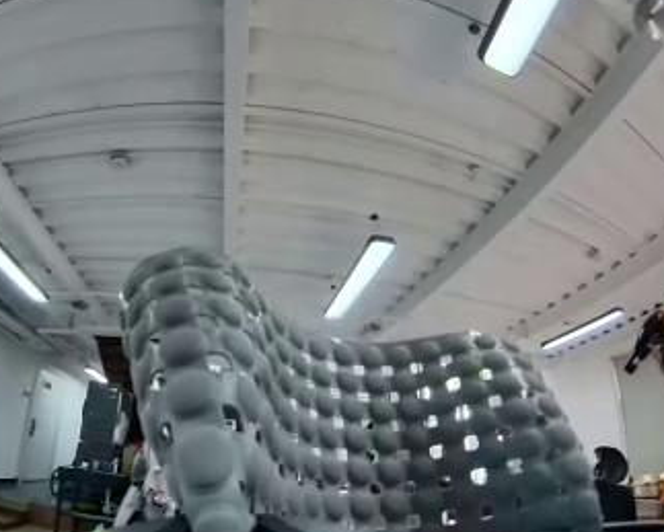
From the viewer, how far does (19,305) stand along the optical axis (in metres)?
2.343

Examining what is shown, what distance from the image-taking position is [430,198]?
2.248 m

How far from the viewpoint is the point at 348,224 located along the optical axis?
2389mm

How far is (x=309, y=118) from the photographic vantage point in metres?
1.704

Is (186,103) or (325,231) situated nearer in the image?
(186,103)

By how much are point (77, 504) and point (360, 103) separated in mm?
3262

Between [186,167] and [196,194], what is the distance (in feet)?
0.714

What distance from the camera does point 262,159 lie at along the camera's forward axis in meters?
1.864

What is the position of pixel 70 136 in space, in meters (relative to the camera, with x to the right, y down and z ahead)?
(-1.373, -0.863, 1.392)

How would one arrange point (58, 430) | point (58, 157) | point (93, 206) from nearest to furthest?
point (58, 157), point (93, 206), point (58, 430)

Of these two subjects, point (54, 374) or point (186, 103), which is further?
point (54, 374)

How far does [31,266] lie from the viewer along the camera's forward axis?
2.000 meters

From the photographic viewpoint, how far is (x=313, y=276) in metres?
2.837

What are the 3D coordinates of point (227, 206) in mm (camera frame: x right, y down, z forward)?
(-627, -393, 1909)

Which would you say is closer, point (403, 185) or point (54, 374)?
point (403, 185)

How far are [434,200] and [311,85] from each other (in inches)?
44.43

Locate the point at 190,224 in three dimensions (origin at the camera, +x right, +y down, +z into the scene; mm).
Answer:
(-1000, -343, 2154)

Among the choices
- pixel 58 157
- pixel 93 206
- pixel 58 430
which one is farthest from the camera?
pixel 58 430

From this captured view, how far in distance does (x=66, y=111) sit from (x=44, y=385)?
11.137ft

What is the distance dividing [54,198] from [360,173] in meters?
2.043

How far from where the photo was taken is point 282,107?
163.6 cm

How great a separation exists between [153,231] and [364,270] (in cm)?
160.7

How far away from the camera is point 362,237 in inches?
98.55
